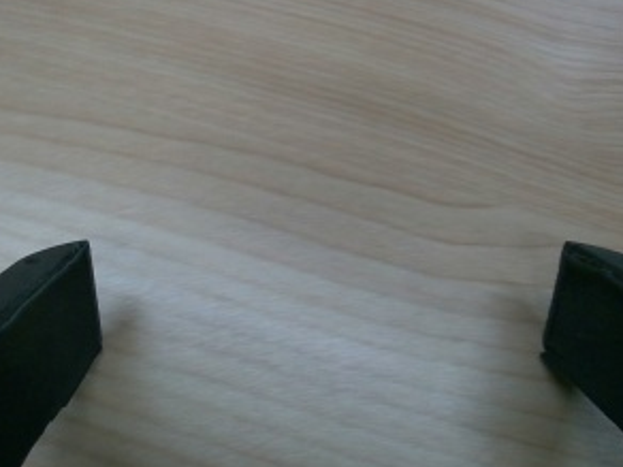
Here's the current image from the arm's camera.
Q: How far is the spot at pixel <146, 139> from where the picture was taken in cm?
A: 11.4
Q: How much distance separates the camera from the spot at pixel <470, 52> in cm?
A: 13.3
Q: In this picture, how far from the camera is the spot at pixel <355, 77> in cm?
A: 12.7
